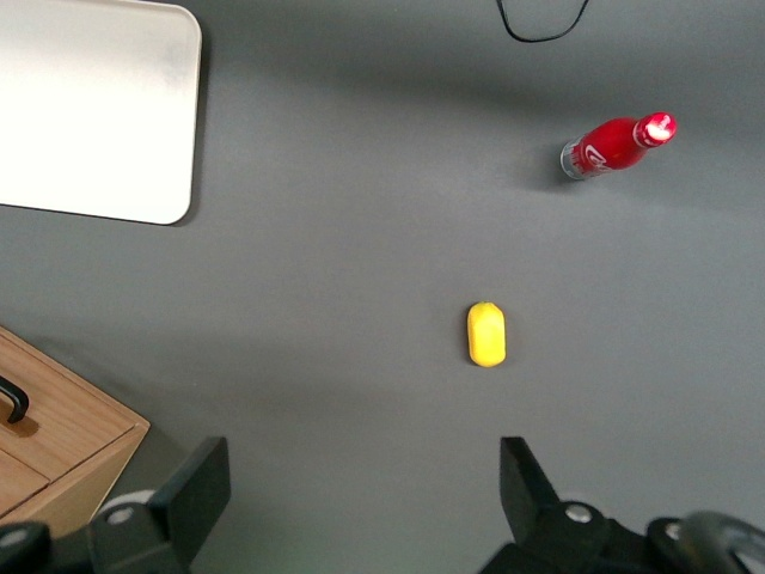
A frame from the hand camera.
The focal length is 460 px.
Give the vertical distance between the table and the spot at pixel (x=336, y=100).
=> 0.0 in.
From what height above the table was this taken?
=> 23.5 in.
